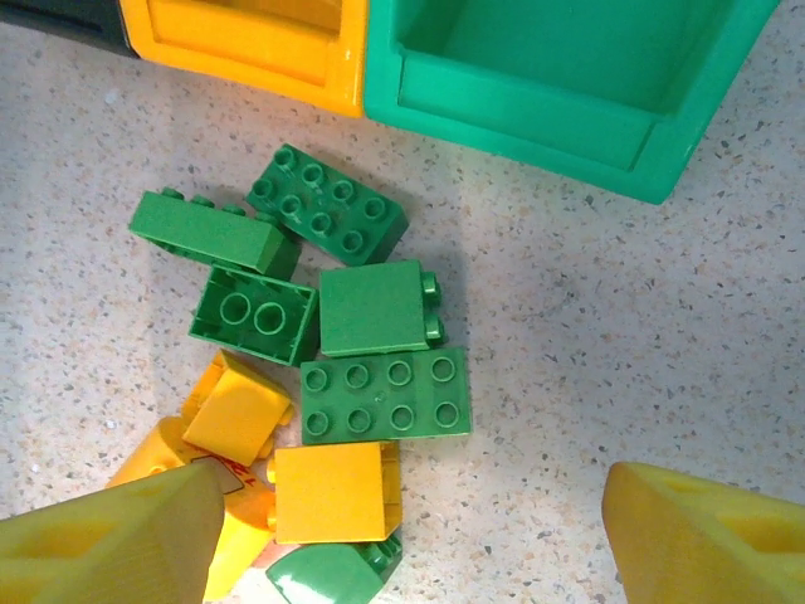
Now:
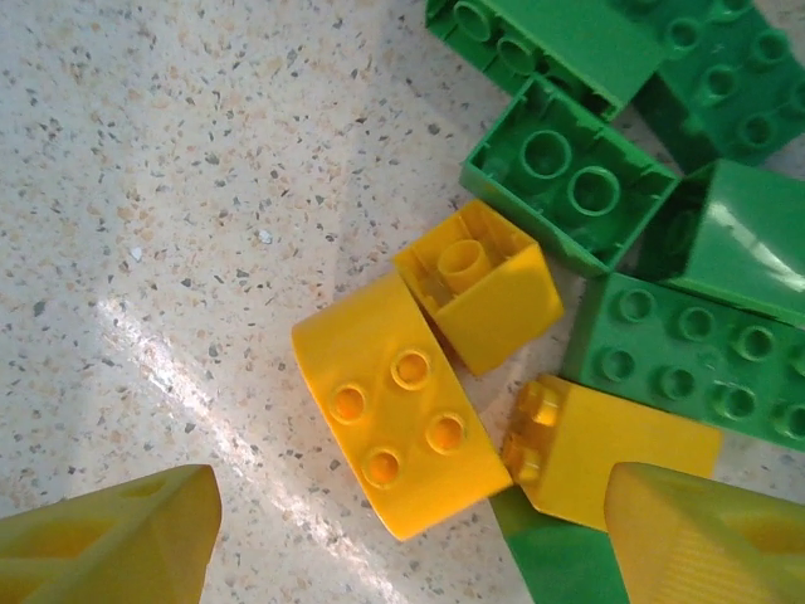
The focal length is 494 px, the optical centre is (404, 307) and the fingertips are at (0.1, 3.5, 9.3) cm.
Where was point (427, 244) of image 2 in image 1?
[197, 391]
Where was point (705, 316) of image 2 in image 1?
[360, 368]
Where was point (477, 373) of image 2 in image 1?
[246, 464]
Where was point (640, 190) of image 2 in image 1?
[300, 304]
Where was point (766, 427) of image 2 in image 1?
[433, 425]
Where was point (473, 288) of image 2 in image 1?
[199, 413]
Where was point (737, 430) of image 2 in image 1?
[413, 436]
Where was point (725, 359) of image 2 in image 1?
[390, 390]
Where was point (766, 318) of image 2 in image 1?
[404, 352]
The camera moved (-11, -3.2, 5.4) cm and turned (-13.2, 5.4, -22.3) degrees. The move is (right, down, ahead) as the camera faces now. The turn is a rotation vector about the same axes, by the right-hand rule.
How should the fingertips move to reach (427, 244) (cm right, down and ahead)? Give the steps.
Same point in image 1: (197, 391)
Lens distortion: small
With the camera's turn undone = (197, 391) rotated by (13.2, -5.4, 22.3) degrees = (144, 182)
Disparity in x = 144 - 427 = -283 px
Pixels from centre = 144 - 404 = -260 px
Depth = (focal length · move right - pixels from centre · move ahead) / disparity = (494 · (-11) - (-260) · 5.4) / (-283) = (-5434 - (-1404)) / (-283) = -4030 / (-283) = 14.2 cm
Right of the camera = (x - centre x) · depth / focal length = (427 - 404) · 14.2 / 494 = 0.7 cm
Down from the camera = (y - centre y) · depth / focal length = (244 - 307) · 14.2 / 494 = -1.8 cm
Offset = (right, down, depth) - fingertips = (0.7, -1.8, 14.2) - (0.1, 3.5, 9.3) = (0.6, -5.3, 4.9) cm
Between the fingers? no
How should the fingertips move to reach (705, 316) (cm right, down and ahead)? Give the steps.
Same point in image 1: (360, 368)
Lens distortion: small
With the camera's turn undone = (360, 368) rotated by (13.2, -5.4, 22.3) degrees = (315, 226)
Disparity in x = 315 - 705 = -390 px
Pixels from centre = 315 - 404 = -89 px
Depth = (focal length · move right - pixels from centre · move ahead) / disparity = (494 · (-11) - (-89) · 5.4) / (-390) = (-5434 - (-480.6)) / (-390) = -4953.4 / (-390) = 12.7 cm
Right of the camera = (x - centre x) · depth / focal length = (705 - 404) · 12.7 / 494 = 7.7 cm
Down from the camera = (y - centre y) · depth / focal length = (316 - 307) · 12.7 / 494 = 0.2 cm
Offset = (right, down, depth) - fingertips = (7.7, 0.2, 12.7) - (0.1, 3.5, 9.3) = (7.6, -3.3, 3.4) cm
Between the fingers? no
